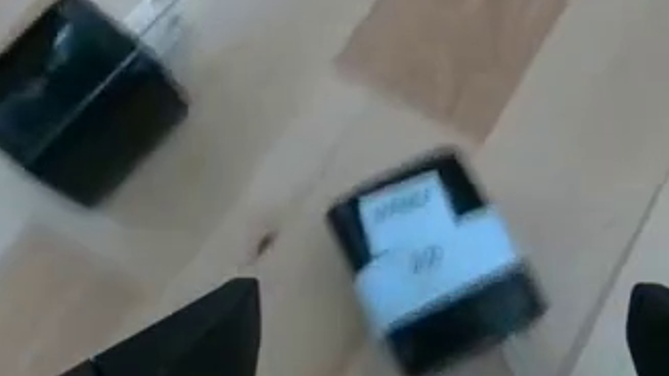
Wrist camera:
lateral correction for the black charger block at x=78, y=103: left
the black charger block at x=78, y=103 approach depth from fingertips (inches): 1.9
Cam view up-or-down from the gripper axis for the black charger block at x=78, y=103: up
